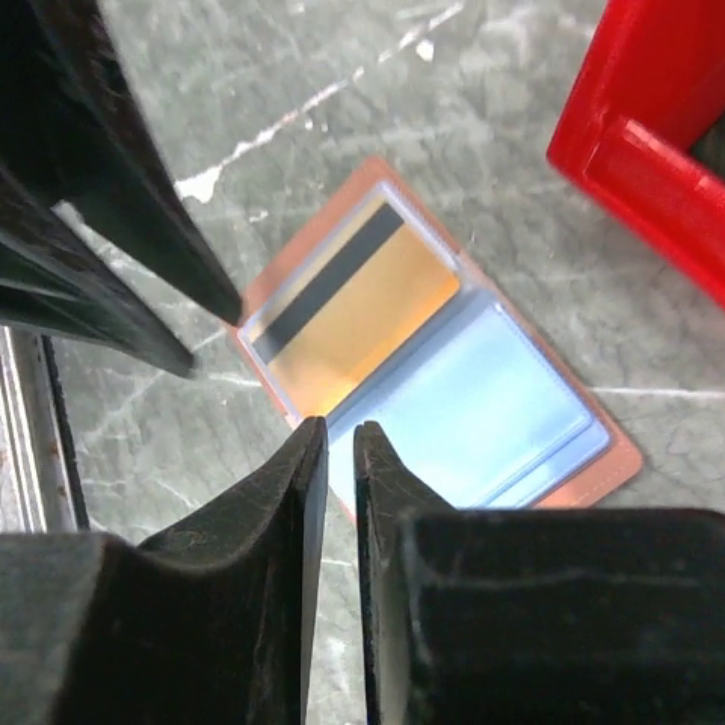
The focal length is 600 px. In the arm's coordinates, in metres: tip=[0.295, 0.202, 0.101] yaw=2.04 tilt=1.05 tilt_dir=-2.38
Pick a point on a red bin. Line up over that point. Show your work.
Red bin: at (669, 64)
Going straight down, the gripper lands at: (457, 423)
Offset right in the picture ≈ 0.076 m
Offset up in the picture ≈ 0.101 m
Picture right, in the arm's axes = (cos(yaw), sin(yaw)) = (cos(2.04), sin(2.04)) = (-0.452, 0.892)
Picture up, in the arm's axes = (-sin(yaw), cos(yaw)) = (-0.892, -0.452)
Move = offset right × picture right + offset up × picture up = 0.076 × (-0.452, 0.892) + 0.101 × (-0.892, -0.452) = (-0.124, 0.022) m
Goal = tip + move = (0.295, 0.202) + (-0.124, 0.022) = (0.171, 0.224) m
Distance to move = √((-0.124)² + 0.022²) = 0.126 m
Lined up already (within 0.02 m)? 0.126 ≥ 0.02, so no
